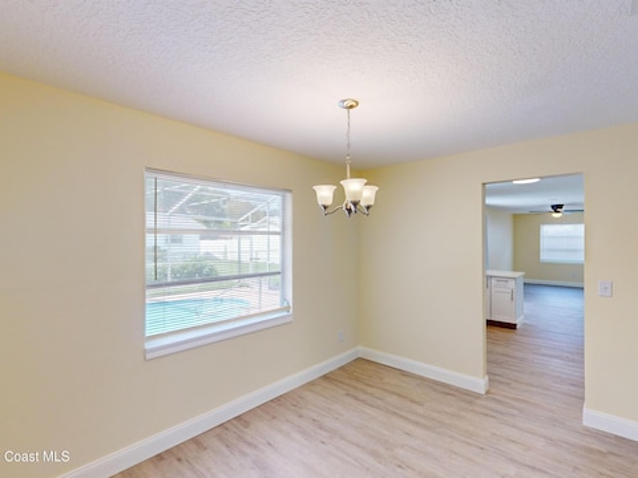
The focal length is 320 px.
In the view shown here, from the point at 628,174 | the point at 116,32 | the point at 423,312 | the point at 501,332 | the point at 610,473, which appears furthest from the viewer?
the point at 501,332

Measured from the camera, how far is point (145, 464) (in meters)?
2.36

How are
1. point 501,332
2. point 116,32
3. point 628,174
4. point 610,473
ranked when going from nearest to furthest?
1. point 116,32
2. point 610,473
3. point 628,174
4. point 501,332

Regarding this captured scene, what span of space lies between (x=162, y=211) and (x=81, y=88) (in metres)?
0.93

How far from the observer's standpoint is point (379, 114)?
2.33m

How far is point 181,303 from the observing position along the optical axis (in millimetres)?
2763

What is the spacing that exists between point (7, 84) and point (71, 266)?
1077 mm

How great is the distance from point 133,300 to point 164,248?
0.45 m

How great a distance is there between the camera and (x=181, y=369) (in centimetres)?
263

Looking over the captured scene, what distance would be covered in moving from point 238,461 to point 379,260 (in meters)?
2.59

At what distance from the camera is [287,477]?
216 cm

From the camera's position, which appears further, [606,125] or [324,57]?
[606,125]

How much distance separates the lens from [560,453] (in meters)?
2.21

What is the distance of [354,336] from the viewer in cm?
423

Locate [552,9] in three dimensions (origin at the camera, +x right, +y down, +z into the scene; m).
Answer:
(0.94, -0.92, 1.22)

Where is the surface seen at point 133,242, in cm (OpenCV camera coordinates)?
(-131, 2, 242)

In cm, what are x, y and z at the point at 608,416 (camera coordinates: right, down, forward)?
(236, 145, 244)

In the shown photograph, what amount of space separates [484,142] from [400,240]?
4.77 ft

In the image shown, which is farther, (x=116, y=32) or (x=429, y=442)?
(x=429, y=442)

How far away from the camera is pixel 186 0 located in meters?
1.27

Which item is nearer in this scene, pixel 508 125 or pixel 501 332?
pixel 508 125

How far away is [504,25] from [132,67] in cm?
185

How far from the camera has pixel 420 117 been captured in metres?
2.35
